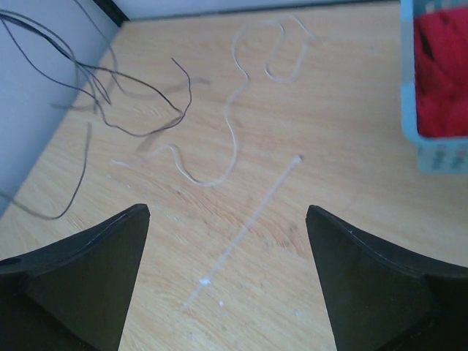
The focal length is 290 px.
gripper tip distance to the red cloth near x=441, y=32: 299 mm
the light blue basket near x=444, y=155 lateral displacement from the gripper axis: Right by 186 mm
axial distance tip to the light blue basket: 90 mm
